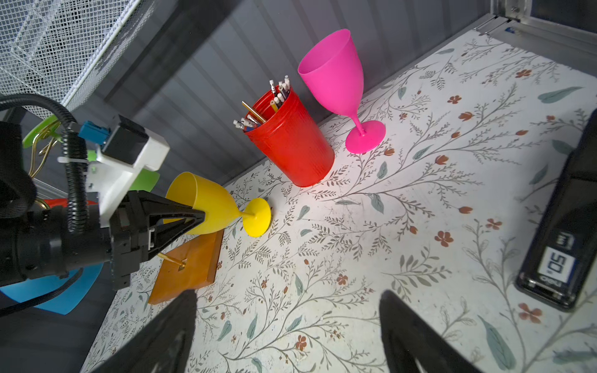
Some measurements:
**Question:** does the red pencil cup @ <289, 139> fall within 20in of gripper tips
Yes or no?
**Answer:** Yes.

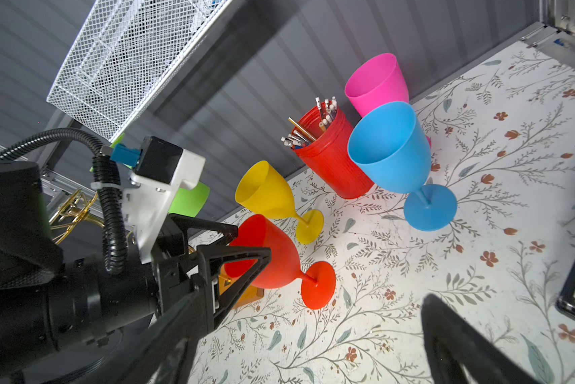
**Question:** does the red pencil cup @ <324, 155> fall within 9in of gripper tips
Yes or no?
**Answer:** No.

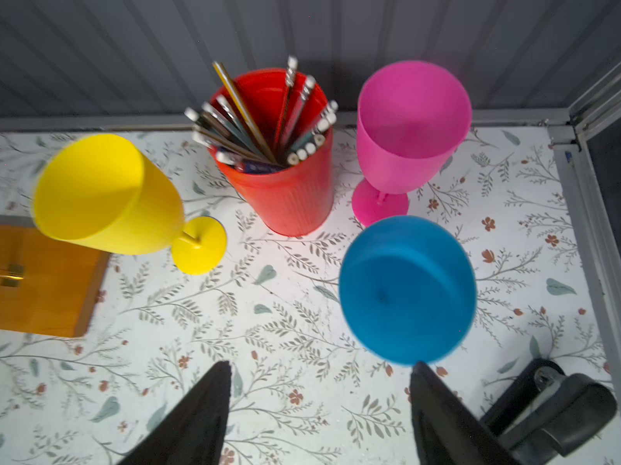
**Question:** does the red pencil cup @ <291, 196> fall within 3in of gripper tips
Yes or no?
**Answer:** No.

